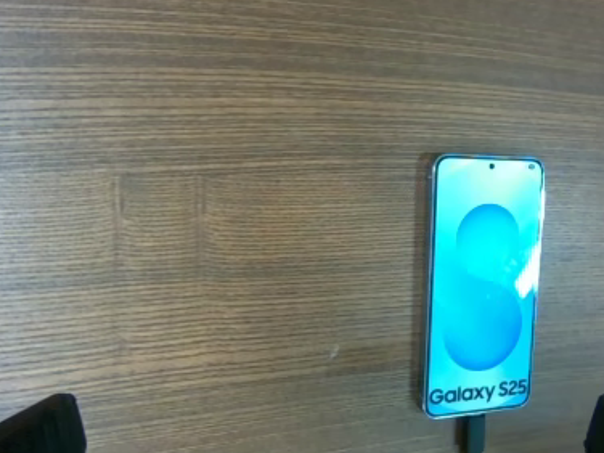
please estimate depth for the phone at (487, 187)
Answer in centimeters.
28.7 centimeters
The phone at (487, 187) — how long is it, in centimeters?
14.7 centimeters
